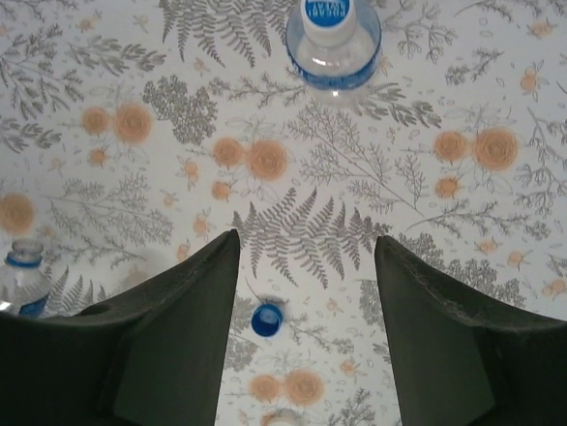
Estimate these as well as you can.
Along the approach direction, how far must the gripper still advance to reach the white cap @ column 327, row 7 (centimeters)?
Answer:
about 12.7 cm
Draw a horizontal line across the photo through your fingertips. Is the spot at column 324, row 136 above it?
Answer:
yes
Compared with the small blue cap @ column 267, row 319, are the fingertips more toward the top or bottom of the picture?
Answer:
top
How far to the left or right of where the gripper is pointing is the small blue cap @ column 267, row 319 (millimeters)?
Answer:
44 mm left
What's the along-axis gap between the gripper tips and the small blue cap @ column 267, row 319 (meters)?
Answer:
about 0.071 m
